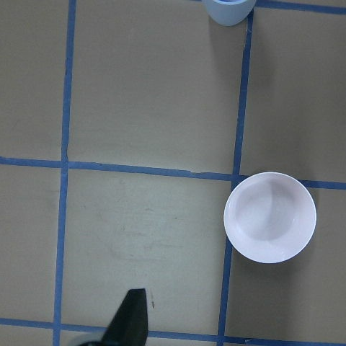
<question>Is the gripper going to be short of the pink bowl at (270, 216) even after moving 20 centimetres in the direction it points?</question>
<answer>yes</answer>
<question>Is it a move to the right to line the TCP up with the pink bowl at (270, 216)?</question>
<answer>yes</answer>
